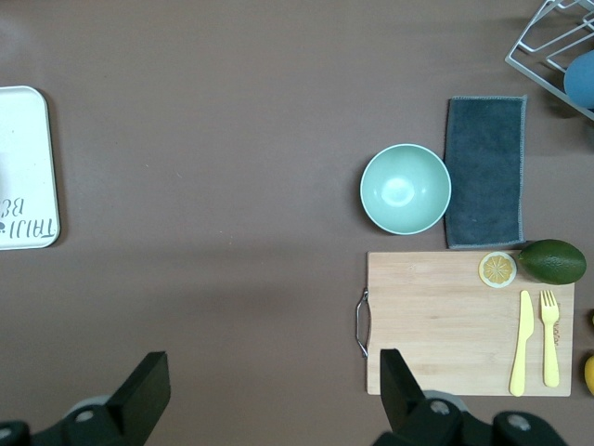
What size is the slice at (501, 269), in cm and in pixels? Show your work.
True span ≈ 5.9 cm
Endpoints: (479, 269), (516, 269)
Apparent span = 516 - 479 = 37 px
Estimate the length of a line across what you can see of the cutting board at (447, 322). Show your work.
True span ≈ 32.6 cm
Endpoints: (370, 322), (572, 324)
Apparent span = √((572 - 370)² + (324 - 322)²) = 202 px
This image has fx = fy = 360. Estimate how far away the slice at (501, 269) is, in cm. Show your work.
Depth = focal length · true span / apparent span = 360 · 5.9 / 37 = 57.4 cm
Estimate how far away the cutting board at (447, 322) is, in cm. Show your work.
Depth = focal length · true span / apparent span = 360 · 32.6 / 202 = 58.1 cm
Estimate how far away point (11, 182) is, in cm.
59.8
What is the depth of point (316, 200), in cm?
58.5
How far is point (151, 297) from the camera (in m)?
0.603
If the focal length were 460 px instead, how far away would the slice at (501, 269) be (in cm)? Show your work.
Depth = focal length · true span / apparent span = 460 · 5.9 / 37 = 73.4 cm
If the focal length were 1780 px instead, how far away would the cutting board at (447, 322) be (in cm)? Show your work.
Depth = focal length · true span / apparent span = 1780 · 32.6 / 202 = 287.3 cm
